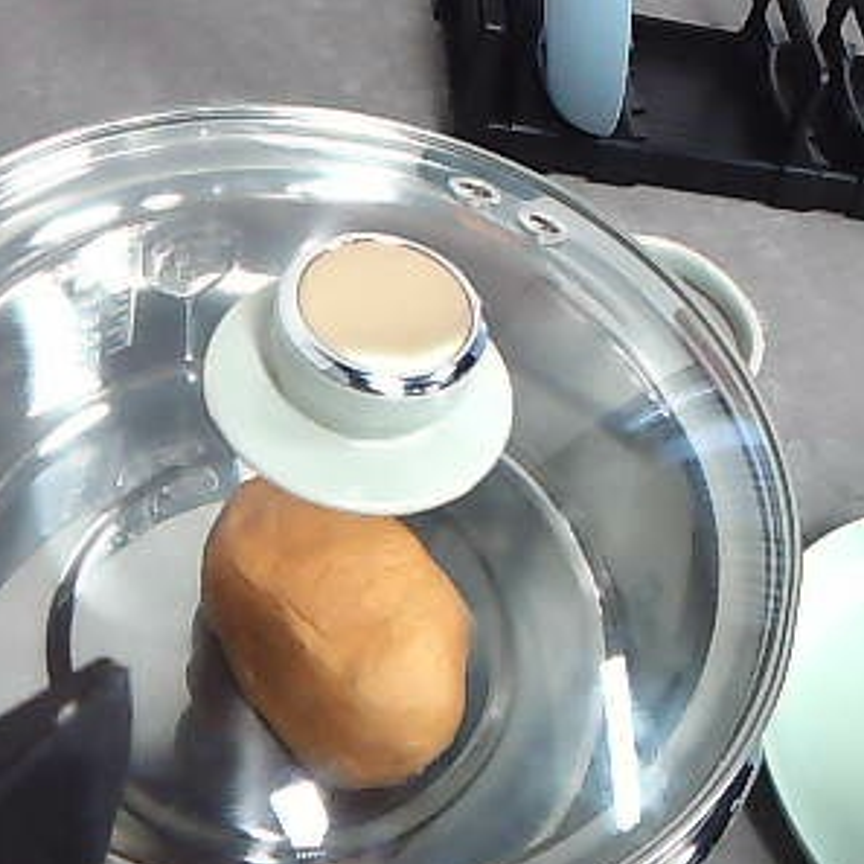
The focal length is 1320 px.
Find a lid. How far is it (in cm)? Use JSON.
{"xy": [7, 464], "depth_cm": 37.0}
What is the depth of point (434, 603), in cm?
35.7
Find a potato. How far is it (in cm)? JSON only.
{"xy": [344, 629], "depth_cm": 34.4}
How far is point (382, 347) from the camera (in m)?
0.282
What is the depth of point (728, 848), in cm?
44.8
